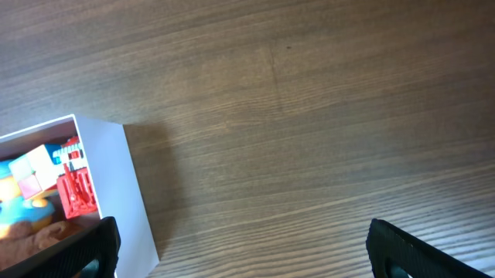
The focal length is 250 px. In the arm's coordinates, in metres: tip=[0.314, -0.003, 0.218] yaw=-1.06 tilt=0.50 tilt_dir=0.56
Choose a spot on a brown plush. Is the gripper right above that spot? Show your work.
Brown plush: at (21, 244)
Where the gripper would land: (251, 178)
Gap right in the image ≈ -0.254 m
Gap up in the image ≈ -0.071 m
Image right, in the arm's axes = (cos(yaw), sin(yaw)) = (cos(-1.06), sin(-1.06)) = (0.489, -0.872)
Image up, in the arm's axes = (-sin(yaw), cos(yaw)) = (0.872, 0.489)
Move = gap right * image right + gap up * image up = -0.254 * (0.489, -0.872) + (-0.071) * (0.872, 0.489) = (-0.186, 0.187) m
New position = tip + move = (0.314, -0.003) + (-0.186, 0.187) = (0.128, 0.184) m
Length of the move = sqrt((-0.186)^2 + 0.187^2) = 0.264 m
Lined up (within 0.02 m)? 0.264 >= 0.02, so no
